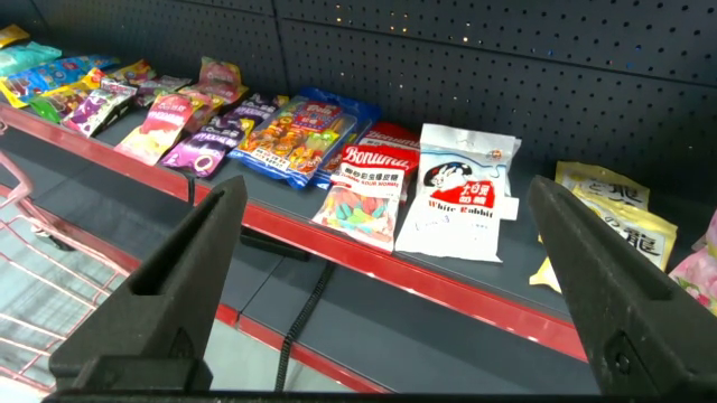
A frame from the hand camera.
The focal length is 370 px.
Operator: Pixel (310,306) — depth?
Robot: 89.9 cm
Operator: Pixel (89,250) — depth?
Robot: 94.5 cm
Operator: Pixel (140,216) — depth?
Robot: 112.1 cm
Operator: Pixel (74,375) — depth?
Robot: 6.5 cm
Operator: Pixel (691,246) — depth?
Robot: 51.7 cm
